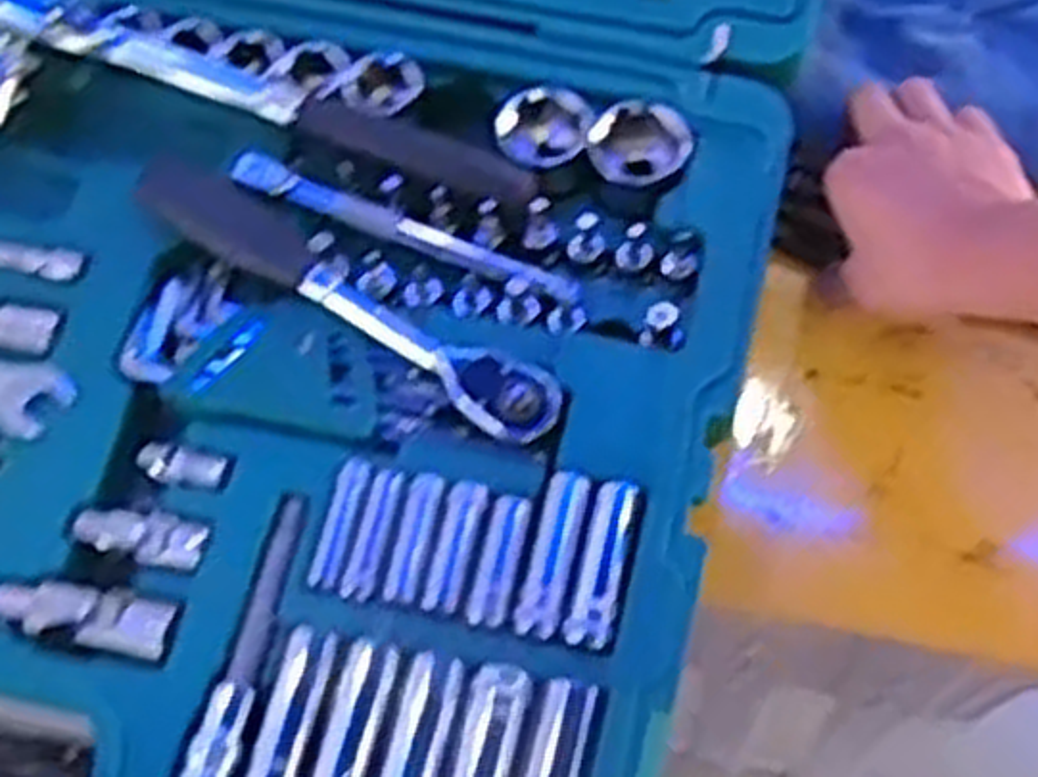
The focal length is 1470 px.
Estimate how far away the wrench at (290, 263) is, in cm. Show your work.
Opposite edges: (142, 176), (553, 425)
Real size across the line of sight ≈ 19.2 cm
Apparent size = √((553 - 142)² + (425 - 176)²) = 481 px
Distance = focal length · real size / apparent size = 1470 · 19.2 / 481 = 58.7 cm
